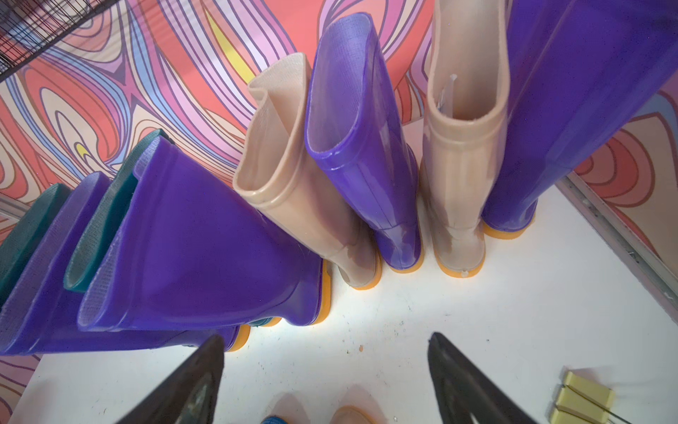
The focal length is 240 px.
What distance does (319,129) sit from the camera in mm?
156

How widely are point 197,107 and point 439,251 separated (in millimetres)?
527

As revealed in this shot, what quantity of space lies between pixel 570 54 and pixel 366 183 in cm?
15.5

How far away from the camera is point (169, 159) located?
21.2 centimetres

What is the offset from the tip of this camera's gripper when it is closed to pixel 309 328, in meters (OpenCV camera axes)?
(-0.028, 0.118, 0.274)

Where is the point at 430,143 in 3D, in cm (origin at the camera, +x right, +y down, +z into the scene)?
(6.1, -3.7, 14.0)

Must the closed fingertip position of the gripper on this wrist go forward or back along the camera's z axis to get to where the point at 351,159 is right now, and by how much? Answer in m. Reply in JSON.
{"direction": "forward", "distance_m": 0.048}

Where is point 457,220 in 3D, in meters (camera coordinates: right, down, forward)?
(0.106, 0.007, 0.194)

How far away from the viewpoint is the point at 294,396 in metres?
0.326

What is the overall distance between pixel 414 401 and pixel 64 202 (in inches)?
18.06

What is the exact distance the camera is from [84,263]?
0.183 m

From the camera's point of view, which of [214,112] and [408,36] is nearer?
[408,36]

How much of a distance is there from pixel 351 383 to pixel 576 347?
25.0 cm

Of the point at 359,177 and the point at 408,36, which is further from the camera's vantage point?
the point at 408,36

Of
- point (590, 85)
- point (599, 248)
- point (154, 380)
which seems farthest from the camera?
point (154, 380)

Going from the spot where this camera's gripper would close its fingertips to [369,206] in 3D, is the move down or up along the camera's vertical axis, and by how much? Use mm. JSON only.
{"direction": "up", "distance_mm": 54}

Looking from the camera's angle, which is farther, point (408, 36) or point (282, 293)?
point (408, 36)

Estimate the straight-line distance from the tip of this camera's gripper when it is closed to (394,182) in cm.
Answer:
13.5

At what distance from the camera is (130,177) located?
235 millimetres

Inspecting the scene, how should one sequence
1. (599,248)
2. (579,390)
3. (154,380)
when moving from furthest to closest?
(154,380) → (599,248) → (579,390)

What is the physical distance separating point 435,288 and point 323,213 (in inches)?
9.00

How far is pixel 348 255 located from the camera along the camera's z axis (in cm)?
26.2

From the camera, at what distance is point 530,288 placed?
0.290m

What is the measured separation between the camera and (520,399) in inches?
9.67

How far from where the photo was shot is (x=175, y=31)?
0.404 meters

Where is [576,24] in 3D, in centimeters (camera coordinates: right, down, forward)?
(15.6, -10.9, 14.9)

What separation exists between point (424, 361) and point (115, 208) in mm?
367
